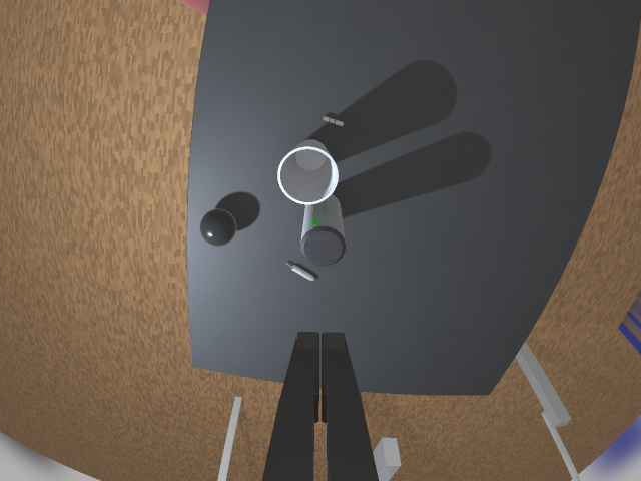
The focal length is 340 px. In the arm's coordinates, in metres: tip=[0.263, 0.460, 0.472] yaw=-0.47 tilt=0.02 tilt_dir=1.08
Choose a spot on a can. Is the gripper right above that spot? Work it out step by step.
Can: at (323, 232)
Going straight down, the gripper lands at: (322, 148)
Gap right in the picture ≈ 0.003 m
Gap up in the picture ≈ -0.072 m
Picture right, in the arm's axes = (cos(yaw), sin(yaw)) = (cos(-0.47), sin(-0.47)) = (0.892, -0.453)
Picture up, in the arm's axes = (-sin(yaw), cos(yaw)) = (0.453, 0.892)
Move = gap right · picture right + gap up · picture up = 0.003 · (0.892, -0.453) + (-0.072) · (0.453, 0.892) = (-0.030, -0.066) m
Goal = tip + move = (0.263, 0.460) + (-0.030, -0.066) = (0.233, 0.394) m
Length of the move = √((-0.030)² + (-0.066)²) = 0.072 m
Lined up (within 0.02 m)? 0.072 ≥ 0.02, so no
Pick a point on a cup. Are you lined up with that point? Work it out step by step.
Cup: at (307, 173)
Going straight down, the gripper lands at: (322, 148)
Gap right in the picture ≈ -0.019 m
Gap up in the picture ≈ -0.035 m
Picture right, in the arm's axes = (cos(yaw), sin(yaw)) = (cos(-0.47), sin(-0.47)) = (0.892, -0.453)
Picture up, in the arm's axes = (-sin(yaw), cos(yaw)) = (0.453, 0.892)
Move = gap right · picture right + gap up · picture up = -0.019 · (0.892, -0.453) + (-0.035) · (0.453, 0.892) = (-0.033, -0.023) m
Goal = tip + move = (0.263, 0.460) + (-0.033, -0.023) = (0.230, 0.437) m
Length of the move = √((-0.033)² + (-0.023)²) = 0.040 m
Lined up (within 0.02 m)? 0.040 ≥ 0.02, so no
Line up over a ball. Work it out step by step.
Ball: at (218, 227)
Going straight down, the gripper lands at: (322, 148)
Gap right in the picture ≈ -0.146 m
Gap up in the picture ≈ -0.102 m
Picture right, in the arm's axes = (cos(yaw), sin(yaw)) = (cos(-0.47), sin(-0.47)) = (0.892, -0.453)
Picture up, in the arm's axes = (-sin(yaw), cos(yaw)) = (0.453, 0.892)
Move = gap right · picture right + gap up · picture up = -0.146 · (0.892, -0.453) + (-0.102) · (0.453, 0.892) = (-0.176, -0.025) m
Goal = tip + move = (0.263, 0.460) + (-0.176, -0.025) = (0.087, 0.435) m
Length of the move = √((-0.176)² + (-0.025)²) = 0.178 m
Already lined up (within 0.02 m)? 0.178 ≥ 0.02, so no
